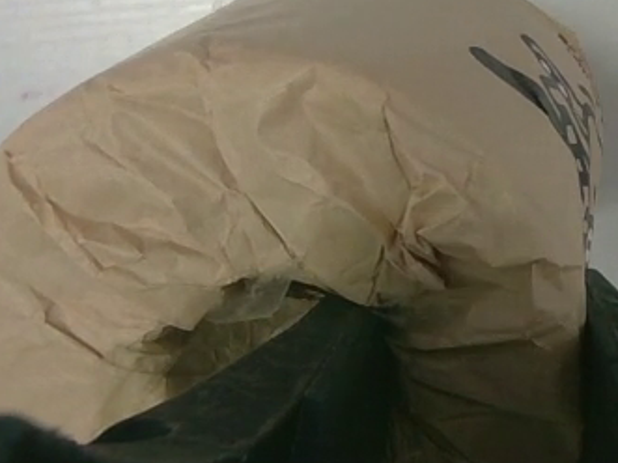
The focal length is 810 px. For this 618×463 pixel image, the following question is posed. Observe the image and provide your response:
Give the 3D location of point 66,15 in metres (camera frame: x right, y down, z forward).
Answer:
(-0.076, -0.070, 0.280)

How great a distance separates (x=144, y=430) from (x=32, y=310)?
0.196ft

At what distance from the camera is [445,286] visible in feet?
0.359

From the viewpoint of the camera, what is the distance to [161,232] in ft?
0.393

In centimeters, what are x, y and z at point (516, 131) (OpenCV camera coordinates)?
(2.8, -1.4, 10.7)

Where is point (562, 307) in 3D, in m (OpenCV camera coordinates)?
(0.035, 0.011, 0.108)

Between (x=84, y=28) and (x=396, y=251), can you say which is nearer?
(x=396, y=251)

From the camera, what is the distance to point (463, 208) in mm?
103

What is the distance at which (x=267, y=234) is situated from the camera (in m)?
0.114

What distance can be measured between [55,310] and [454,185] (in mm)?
64

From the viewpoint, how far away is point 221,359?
0.136 meters

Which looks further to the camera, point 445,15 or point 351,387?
point 445,15

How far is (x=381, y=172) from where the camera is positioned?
0.106 m

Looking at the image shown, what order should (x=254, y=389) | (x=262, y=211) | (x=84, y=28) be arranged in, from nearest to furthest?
(x=254, y=389) → (x=262, y=211) → (x=84, y=28)

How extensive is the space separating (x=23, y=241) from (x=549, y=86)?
8.2 centimetres

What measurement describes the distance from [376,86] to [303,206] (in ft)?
0.061

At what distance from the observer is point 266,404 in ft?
0.278

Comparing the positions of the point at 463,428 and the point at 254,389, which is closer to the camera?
the point at 254,389

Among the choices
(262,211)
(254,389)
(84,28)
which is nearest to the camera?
(254,389)

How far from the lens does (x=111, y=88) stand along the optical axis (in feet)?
0.390

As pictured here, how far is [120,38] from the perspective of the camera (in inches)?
10.95

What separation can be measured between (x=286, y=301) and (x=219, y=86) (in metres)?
0.032
